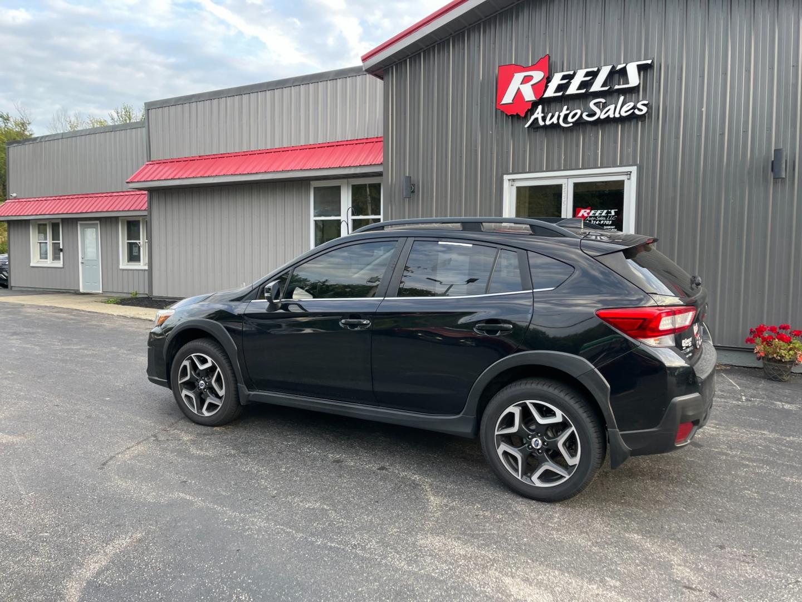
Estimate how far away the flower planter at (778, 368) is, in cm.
663.7
